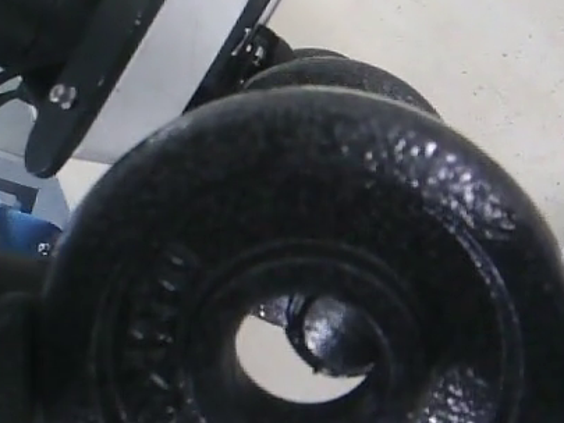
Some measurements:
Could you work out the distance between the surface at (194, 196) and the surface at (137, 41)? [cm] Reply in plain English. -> The surface at (194, 196) and the surface at (137, 41) are 9.8 centimeters apart.
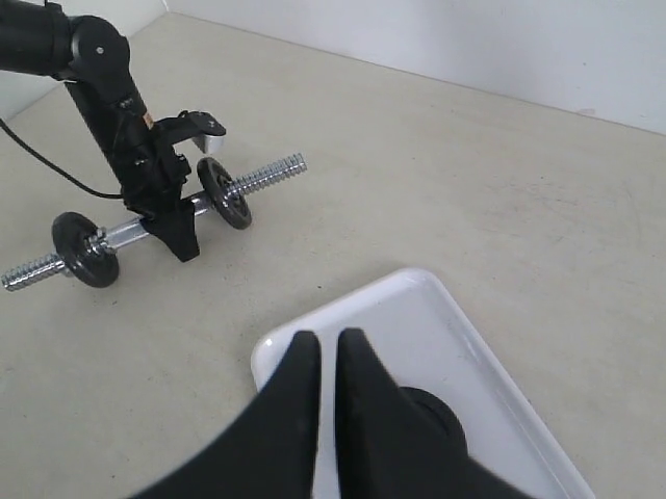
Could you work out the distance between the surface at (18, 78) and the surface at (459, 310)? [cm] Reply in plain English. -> The surface at (18, 78) and the surface at (459, 310) are 85.4 centimeters apart.
